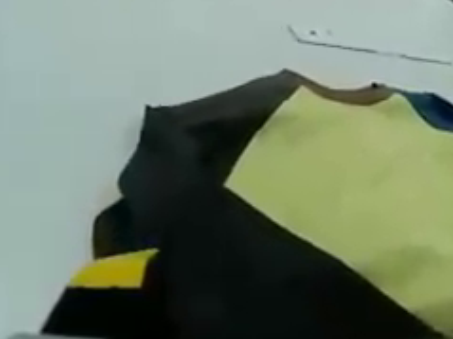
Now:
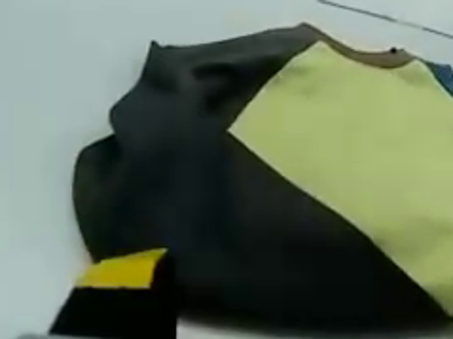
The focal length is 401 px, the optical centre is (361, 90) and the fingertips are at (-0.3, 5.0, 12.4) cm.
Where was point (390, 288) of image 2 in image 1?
[377, 315]
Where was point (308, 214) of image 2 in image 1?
[298, 255]
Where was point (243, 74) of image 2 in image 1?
[232, 128]
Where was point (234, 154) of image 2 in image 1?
[230, 206]
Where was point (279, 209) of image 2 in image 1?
[272, 253]
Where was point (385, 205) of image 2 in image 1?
[371, 239]
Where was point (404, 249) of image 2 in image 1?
[390, 277]
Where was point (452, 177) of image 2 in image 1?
[434, 205]
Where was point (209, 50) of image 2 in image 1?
[199, 107]
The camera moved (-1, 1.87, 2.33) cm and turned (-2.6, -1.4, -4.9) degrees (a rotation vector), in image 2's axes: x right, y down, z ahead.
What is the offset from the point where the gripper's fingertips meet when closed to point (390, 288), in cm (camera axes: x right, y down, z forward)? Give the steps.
In image 1: (377, 315)
Lens distortion: too large to triangulate
Estimated depth ≈ 17.7 cm
Right of the camera ≈ 1.4 cm
Down from the camera ≈ 9.6 cm
Offset = (right, down, depth) − fingertips = (1.4, 9.6, 17.7) − (-0.3, 5.0, 12.4) = (1.7, 4.6, 5.3) cm
Between the fingers? no
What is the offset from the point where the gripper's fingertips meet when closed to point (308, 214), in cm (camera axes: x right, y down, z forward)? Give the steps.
In image 1: (298, 255)
Lens distortion: too large to triangulate
Estimated depth ≈ 18.9 cm
Right of the camera ≈ -2.6 cm
Down from the camera ≈ 6.1 cm
Offset = (right, down, depth) − fingertips = (-2.6, 6.1, 18.9) − (-0.3, 5.0, 12.4) = (-2.3, 1.1, 6.5) cm
Between the fingers? no
